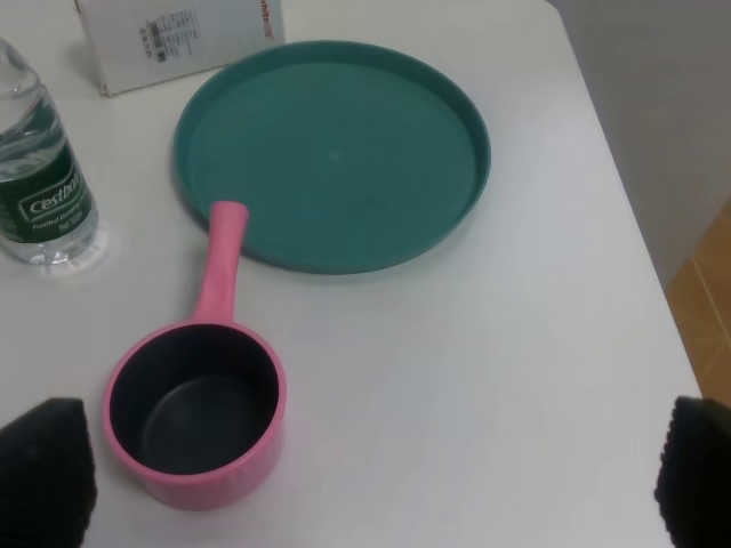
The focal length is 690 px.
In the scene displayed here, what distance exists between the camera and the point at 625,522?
14.35 inches

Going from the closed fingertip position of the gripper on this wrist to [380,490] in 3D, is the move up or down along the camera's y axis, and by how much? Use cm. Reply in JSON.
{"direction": "down", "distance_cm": 8.2}

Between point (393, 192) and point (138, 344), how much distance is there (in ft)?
0.72

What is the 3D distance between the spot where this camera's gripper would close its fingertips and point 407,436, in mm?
274

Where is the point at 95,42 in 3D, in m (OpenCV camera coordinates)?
(-0.192, -0.170, 0.500)

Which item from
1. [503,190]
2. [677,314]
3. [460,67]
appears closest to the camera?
[503,190]

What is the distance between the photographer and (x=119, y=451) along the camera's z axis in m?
0.32

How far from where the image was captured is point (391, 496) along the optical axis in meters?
0.37

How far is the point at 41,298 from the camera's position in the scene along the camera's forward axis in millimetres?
428

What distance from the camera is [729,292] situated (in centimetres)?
135.1

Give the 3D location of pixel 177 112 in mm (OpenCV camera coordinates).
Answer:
(-143, -128, 533)

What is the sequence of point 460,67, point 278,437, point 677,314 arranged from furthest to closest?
point 677,314, point 460,67, point 278,437

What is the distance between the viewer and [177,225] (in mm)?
468

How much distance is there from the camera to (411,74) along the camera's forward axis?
1.833 feet

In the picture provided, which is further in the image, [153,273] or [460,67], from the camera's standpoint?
[460,67]

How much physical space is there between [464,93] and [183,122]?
21.4 cm

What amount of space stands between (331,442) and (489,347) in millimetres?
114

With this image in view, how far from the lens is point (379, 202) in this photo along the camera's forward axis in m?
0.49

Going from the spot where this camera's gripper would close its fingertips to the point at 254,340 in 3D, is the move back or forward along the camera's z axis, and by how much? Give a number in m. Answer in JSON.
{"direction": "forward", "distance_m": 0.237}

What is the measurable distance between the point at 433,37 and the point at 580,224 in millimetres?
230

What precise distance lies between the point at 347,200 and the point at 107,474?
23.4 cm

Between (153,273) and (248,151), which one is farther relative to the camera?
(248,151)

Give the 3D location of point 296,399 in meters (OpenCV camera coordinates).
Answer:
(-0.038, 0.069, 0.397)

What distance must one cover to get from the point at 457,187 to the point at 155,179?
21.5cm

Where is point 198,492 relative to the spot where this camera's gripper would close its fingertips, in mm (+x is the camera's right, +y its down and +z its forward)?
(-81, 69, 202)

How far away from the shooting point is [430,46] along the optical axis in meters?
0.60

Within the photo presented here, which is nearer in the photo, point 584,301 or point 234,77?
point 584,301
